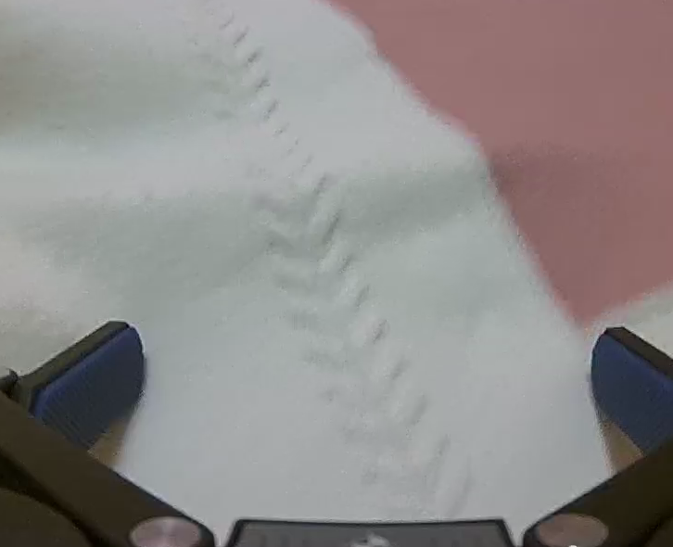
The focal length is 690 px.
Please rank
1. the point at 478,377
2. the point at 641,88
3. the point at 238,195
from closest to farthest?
the point at 478,377 < the point at 238,195 < the point at 641,88

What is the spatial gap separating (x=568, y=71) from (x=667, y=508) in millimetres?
214

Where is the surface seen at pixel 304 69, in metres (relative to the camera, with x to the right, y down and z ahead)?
(-0.011, -0.069, 0.227)

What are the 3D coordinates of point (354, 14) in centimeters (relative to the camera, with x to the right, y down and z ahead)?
(0.7, -10.4, 26.5)

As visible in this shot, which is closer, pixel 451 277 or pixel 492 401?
pixel 492 401

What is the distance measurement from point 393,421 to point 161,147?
10.3 cm

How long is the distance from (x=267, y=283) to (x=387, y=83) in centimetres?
9.7

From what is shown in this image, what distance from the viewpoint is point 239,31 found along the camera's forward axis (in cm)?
23.0

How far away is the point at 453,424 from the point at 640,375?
46 millimetres

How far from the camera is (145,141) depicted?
7.66 inches

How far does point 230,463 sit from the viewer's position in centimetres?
14.0

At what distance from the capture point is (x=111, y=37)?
0.204 metres

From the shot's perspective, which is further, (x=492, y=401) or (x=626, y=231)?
(x=626, y=231)

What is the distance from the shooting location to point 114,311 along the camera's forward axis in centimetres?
16.0

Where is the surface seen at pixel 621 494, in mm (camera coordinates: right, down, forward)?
(31, 26, 70)

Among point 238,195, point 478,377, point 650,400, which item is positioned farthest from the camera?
point 238,195

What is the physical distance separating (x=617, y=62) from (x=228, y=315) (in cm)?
19.1

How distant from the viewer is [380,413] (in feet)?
0.495

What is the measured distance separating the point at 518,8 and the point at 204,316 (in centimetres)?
20.3

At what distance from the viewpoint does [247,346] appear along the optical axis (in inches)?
6.26

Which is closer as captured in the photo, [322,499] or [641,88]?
[322,499]

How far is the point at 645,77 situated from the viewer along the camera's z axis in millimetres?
248

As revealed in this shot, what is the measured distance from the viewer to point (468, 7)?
0.275 meters
